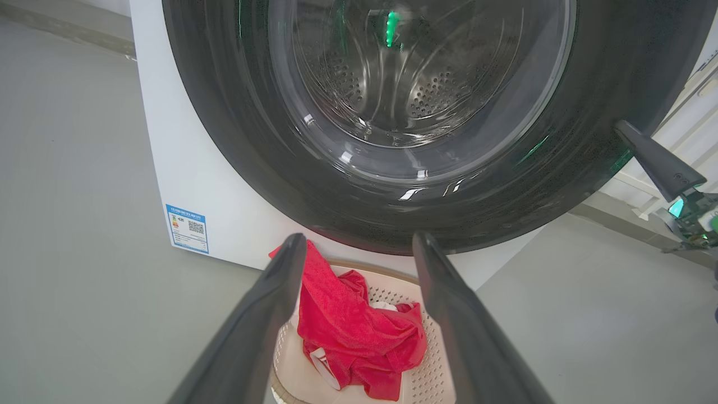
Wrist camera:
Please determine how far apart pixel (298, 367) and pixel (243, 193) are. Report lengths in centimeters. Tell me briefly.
About 30.7 cm apart.
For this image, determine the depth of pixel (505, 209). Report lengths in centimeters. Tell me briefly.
33.9 cm from the camera.
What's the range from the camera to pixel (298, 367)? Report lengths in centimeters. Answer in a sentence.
It's 45.0 cm away.
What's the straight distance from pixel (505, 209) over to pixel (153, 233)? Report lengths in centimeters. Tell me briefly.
About 66.2 cm.
